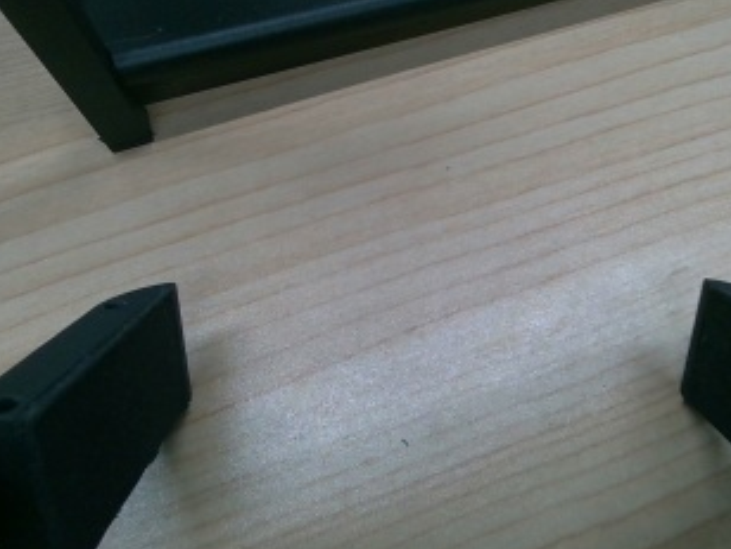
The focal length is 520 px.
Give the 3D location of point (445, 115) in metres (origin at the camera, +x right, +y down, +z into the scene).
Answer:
(0.016, -0.033, 0.106)

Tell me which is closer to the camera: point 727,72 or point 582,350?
point 582,350

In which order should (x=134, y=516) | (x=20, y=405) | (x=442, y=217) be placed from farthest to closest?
(x=442, y=217), (x=134, y=516), (x=20, y=405)

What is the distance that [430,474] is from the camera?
0.076 m

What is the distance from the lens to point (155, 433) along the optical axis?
0.068 meters

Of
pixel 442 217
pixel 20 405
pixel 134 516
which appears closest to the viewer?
pixel 20 405

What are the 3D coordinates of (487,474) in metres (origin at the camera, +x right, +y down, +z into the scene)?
(0.018, 0.029, 0.076)

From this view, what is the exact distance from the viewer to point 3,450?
0.155 ft

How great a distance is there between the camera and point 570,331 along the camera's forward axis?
8.5 cm

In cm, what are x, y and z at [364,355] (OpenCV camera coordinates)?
(0.0, 1.3, 8.4)

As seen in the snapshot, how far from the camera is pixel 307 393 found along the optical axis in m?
0.081

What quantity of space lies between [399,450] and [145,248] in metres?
0.057

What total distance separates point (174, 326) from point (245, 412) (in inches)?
0.72

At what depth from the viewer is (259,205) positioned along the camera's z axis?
0.318 feet

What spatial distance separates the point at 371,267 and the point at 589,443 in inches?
1.76

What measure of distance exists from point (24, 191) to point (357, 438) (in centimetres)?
7.9

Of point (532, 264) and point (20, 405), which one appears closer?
point (20, 405)

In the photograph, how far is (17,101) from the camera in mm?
111

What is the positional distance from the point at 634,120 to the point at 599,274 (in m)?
0.038

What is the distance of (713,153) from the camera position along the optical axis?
0.329 feet

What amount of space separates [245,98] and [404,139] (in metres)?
0.035

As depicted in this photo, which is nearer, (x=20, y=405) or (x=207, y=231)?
(x=20, y=405)

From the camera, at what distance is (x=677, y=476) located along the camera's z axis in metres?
0.075
